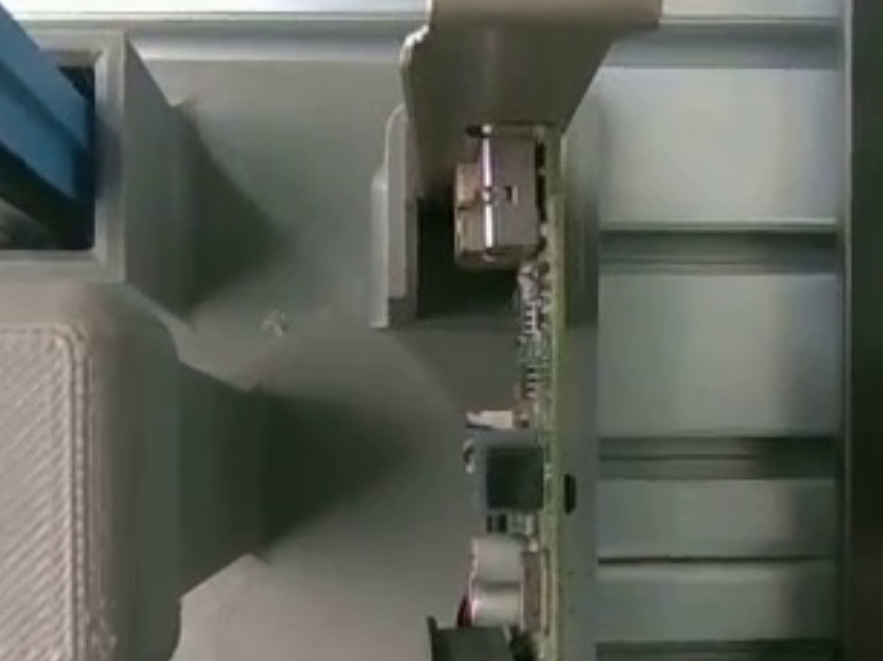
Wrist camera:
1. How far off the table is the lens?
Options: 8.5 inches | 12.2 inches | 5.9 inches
8.5 inches
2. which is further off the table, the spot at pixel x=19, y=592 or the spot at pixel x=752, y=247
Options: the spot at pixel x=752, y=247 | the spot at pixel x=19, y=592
the spot at pixel x=19, y=592
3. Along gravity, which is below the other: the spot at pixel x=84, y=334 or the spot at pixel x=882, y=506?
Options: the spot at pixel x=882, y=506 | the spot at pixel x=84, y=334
the spot at pixel x=882, y=506
